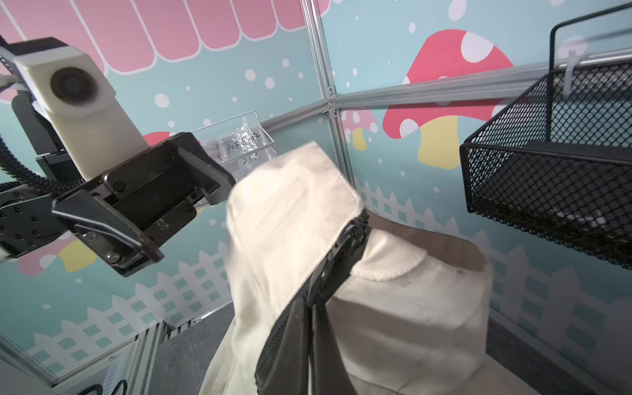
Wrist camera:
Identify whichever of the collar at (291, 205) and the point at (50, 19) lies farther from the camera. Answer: The point at (50, 19)
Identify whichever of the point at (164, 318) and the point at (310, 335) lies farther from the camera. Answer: The point at (164, 318)
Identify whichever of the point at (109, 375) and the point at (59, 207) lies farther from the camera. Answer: The point at (109, 375)
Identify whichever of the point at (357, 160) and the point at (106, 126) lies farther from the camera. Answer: The point at (357, 160)
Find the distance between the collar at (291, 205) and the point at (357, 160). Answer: 64.9 cm
